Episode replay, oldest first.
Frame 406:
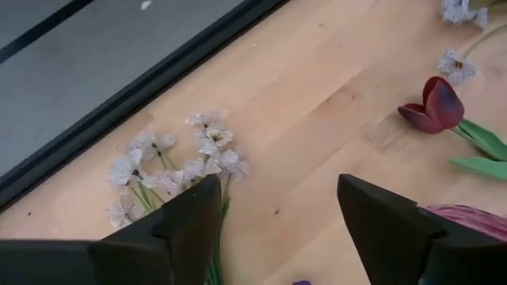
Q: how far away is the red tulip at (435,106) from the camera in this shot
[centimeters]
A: 22.4 centimeters.
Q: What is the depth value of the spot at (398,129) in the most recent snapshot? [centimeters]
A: 24.9 centimeters.
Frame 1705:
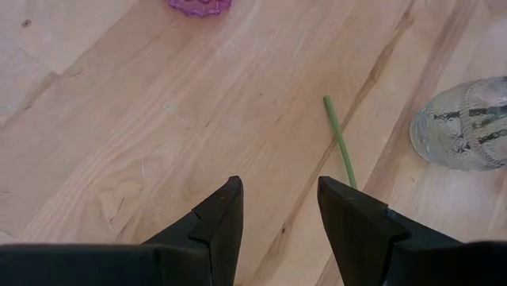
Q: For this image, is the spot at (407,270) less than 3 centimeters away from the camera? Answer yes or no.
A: No.
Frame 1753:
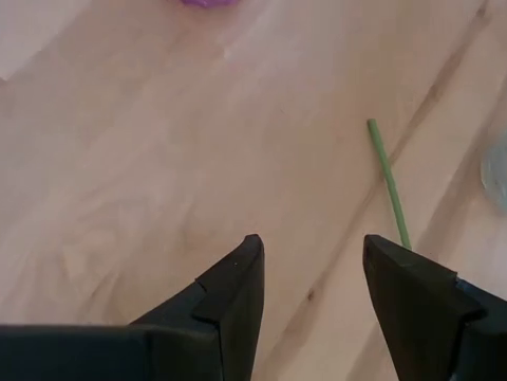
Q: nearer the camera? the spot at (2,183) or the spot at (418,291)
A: The spot at (418,291).
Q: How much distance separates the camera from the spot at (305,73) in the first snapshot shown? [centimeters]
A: 26.4 centimeters.
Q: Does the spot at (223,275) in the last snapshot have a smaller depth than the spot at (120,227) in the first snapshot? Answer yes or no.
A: Yes.
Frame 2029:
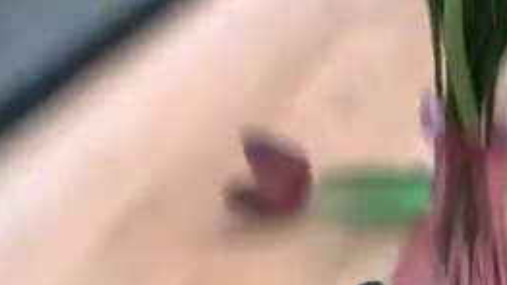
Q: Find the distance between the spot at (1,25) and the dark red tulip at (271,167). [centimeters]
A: 280.5 centimeters.
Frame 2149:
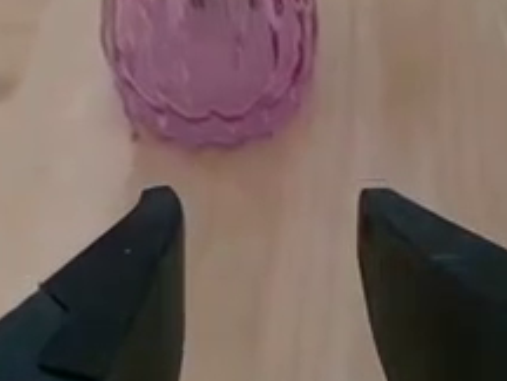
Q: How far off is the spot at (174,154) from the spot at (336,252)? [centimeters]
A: 5.9 centimeters.
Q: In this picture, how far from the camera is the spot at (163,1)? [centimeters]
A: 20.2 centimeters.
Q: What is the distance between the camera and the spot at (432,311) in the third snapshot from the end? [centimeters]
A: 6.2 centimeters.
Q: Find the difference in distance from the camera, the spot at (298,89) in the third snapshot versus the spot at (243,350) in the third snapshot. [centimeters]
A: 12.9 centimeters.
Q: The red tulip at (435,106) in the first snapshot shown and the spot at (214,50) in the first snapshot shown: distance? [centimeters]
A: 21.7 centimeters.
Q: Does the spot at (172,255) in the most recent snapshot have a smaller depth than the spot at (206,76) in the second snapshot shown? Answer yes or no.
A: Yes.
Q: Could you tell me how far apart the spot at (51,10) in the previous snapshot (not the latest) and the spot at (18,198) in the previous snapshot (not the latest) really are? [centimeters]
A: 276.3 centimeters.
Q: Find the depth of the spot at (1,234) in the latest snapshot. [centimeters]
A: 22.8 centimeters.
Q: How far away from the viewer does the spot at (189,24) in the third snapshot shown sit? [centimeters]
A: 19.7 centimeters.
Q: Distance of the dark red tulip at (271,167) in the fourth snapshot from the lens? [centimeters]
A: 36.5 centimeters.
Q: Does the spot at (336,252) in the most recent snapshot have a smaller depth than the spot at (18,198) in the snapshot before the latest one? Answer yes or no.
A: Yes.
